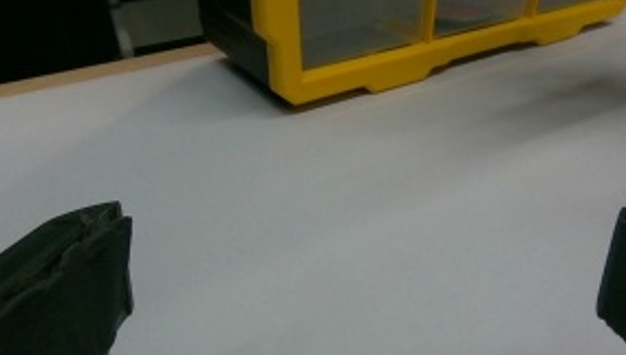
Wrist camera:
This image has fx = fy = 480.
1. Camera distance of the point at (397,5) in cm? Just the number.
35.6
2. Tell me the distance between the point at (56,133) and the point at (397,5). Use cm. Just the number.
25.7
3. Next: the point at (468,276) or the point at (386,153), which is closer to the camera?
point at (468,276)
